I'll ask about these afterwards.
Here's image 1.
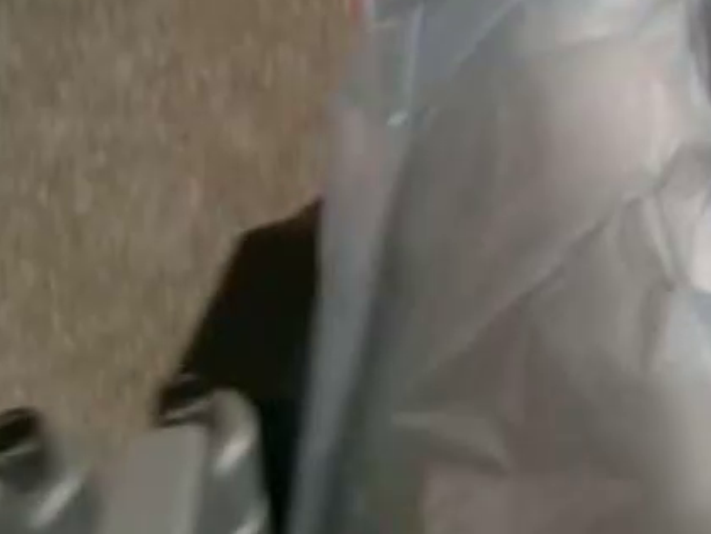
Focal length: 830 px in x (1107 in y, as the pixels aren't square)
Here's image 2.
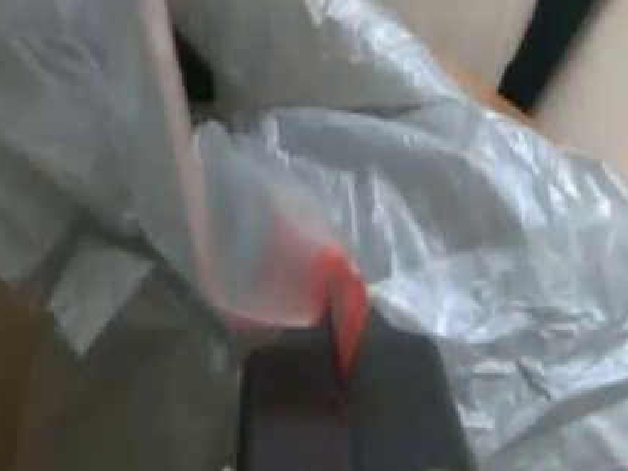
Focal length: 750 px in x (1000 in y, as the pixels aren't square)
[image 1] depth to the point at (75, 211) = 38 centimetres
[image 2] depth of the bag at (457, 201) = 16 centimetres
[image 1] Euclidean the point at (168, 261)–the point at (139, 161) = 4 centimetres
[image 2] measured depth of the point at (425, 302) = 15 centimetres
